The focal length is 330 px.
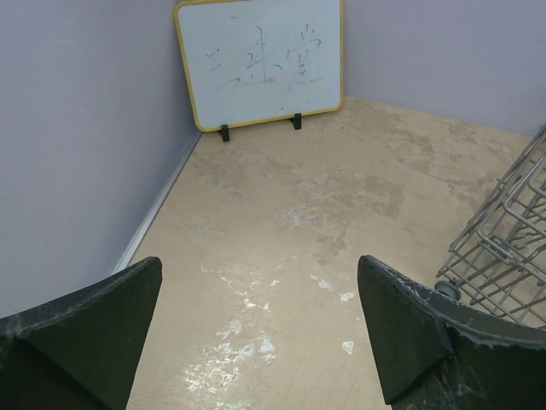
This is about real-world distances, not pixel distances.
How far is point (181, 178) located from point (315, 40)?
35.2cm

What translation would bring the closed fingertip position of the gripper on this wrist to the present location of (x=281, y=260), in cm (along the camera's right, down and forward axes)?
(1.4, 5.6, 36.2)

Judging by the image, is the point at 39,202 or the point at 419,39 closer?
the point at 39,202

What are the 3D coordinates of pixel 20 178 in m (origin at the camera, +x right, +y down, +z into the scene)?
(-0.263, -0.031, 0.336)

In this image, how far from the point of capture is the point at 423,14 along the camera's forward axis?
580 millimetres

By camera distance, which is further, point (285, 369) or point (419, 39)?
point (419, 39)

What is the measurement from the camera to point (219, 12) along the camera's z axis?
0.542m

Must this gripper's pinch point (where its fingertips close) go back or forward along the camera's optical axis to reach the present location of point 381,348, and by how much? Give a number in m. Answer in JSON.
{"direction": "back", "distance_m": 0.033}

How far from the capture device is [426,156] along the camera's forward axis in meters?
0.646

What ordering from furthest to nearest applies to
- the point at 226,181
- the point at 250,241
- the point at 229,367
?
the point at 226,181 > the point at 250,241 > the point at 229,367

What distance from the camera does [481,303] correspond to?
485mm

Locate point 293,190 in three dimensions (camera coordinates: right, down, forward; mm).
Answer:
(28, -30, 584)

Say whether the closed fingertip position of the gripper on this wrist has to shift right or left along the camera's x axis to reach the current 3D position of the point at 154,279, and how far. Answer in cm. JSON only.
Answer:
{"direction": "left", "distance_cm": 4.4}

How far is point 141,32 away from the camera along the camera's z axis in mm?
464

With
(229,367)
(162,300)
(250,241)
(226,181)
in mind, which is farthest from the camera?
(226,181)

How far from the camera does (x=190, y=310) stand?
0.463 meters

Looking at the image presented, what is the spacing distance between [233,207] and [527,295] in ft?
1.567

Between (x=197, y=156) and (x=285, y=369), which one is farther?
(x=197, y=156)

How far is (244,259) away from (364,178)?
266 millimetres

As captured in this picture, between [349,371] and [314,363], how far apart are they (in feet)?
0.152

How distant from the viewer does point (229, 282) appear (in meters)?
0.487

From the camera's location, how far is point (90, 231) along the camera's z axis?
0.455m

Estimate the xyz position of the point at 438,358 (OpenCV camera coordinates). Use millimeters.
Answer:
(37, 34, 75)

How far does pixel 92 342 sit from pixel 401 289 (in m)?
0.091

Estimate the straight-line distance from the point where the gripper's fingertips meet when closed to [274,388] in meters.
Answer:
0.334

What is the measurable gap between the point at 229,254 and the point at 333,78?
15.75 inches

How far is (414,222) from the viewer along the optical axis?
56.0cm
